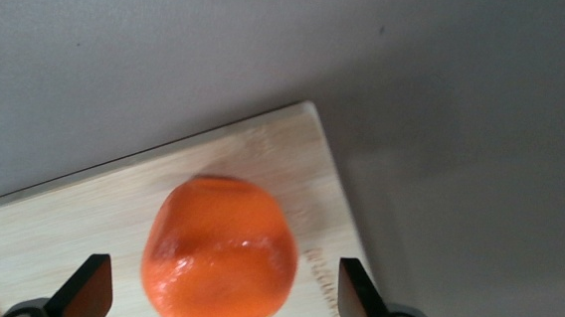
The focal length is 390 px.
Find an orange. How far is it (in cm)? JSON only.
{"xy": [220, 255], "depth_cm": 16.1}
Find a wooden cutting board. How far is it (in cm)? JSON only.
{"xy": [78, 224], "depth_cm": 23.0}
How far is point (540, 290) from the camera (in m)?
0.24
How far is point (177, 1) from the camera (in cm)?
18.3
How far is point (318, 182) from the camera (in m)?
0.20
